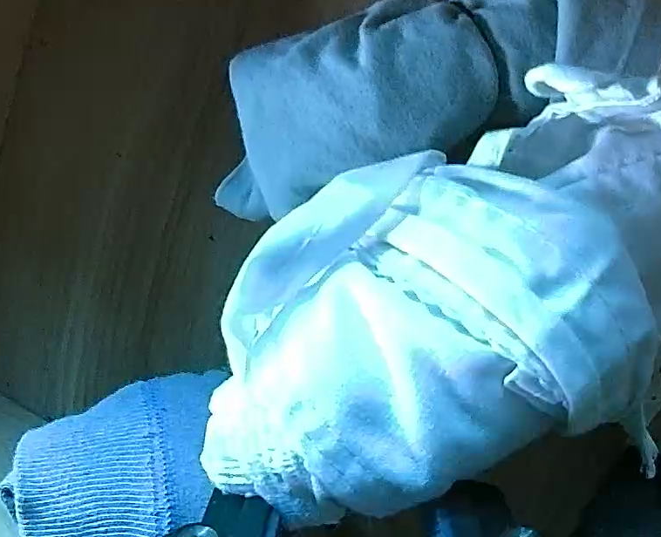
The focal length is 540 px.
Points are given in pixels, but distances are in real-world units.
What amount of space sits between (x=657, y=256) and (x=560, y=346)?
0.030 meters

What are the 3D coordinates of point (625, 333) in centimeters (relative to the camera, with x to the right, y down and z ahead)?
(4.7, 1.0, 7.7)

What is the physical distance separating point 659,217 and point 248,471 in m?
0.087

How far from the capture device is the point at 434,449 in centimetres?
8.0

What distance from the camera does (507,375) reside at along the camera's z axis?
79mm

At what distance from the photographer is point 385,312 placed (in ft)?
0.277

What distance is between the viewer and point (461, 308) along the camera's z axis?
0.268 ft

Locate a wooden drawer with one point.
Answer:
(10,122)

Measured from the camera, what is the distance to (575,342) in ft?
0.250

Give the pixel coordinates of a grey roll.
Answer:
(376, 96)

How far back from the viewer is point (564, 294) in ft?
0.255

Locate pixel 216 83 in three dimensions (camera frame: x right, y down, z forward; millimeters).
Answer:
(-45, -72, 199)

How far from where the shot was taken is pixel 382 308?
0.085m

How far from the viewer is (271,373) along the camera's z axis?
0.298ft
